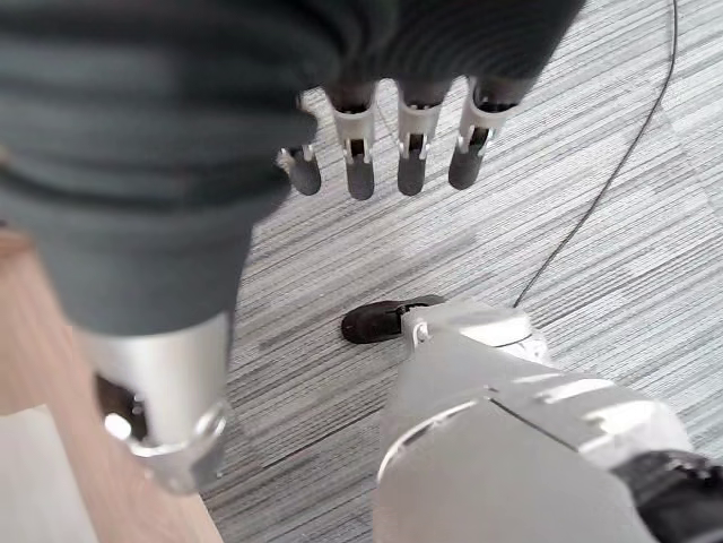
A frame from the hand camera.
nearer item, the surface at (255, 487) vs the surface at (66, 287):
the surface at (66, 287)
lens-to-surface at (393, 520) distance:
5.9 inches
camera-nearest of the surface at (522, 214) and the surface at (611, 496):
the surface at (611, 496)
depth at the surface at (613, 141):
23.1 inches
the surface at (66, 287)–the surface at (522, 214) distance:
25.3 inches
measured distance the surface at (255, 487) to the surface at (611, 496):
23.5 inches
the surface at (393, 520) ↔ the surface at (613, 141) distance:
27.5 inches
